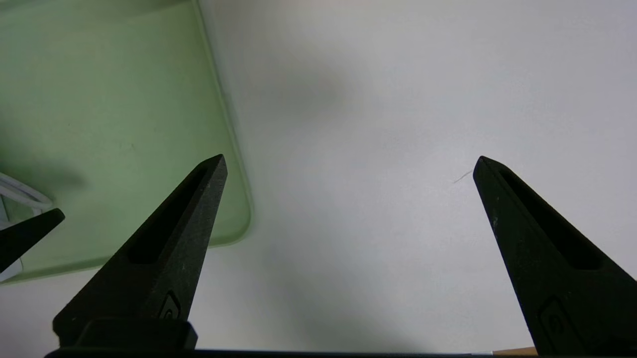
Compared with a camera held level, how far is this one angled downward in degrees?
77
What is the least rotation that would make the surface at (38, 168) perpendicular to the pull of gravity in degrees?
0
